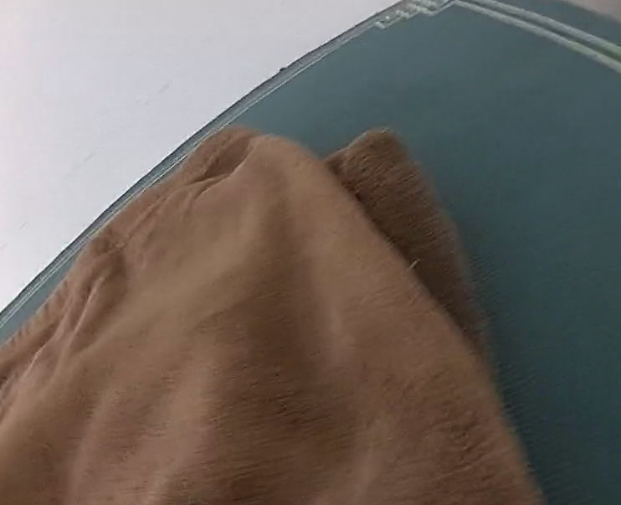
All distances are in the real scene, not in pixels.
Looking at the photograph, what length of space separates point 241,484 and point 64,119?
42.2cm

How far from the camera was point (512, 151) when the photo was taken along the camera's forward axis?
194mm

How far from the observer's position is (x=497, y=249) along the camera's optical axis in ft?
0.535

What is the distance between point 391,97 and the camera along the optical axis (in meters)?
0.287

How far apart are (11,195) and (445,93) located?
40.9cm

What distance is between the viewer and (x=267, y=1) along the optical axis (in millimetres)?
412

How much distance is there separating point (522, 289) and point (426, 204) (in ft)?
0.132

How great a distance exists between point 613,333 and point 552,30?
0.202 metres

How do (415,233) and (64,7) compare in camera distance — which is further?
(64,7)

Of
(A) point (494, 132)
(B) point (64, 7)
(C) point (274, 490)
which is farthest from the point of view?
(B) point (64, 7)

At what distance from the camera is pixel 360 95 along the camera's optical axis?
31.3 centimetres

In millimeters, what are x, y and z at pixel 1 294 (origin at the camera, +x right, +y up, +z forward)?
(-343, -31, 502)

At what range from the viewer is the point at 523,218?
0.544ft

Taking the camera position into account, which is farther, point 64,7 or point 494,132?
point 64,7

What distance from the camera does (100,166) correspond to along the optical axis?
46.0 centimetres

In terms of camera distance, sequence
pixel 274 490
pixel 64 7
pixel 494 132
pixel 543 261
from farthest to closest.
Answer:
1. pixel 64 7
2. pixel 494 132
3. pixel 543 261
4. pixel 274 490

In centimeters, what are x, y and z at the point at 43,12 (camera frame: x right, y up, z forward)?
(-21.7, 22.1, 36.7)

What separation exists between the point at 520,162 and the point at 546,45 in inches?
4.07

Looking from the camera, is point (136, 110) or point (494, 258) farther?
point (136, 110)

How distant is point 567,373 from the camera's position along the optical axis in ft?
0.391

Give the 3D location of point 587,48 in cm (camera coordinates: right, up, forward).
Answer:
(13.6, 10.9, 21.8)

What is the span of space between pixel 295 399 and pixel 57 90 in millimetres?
410

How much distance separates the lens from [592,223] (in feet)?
0.485
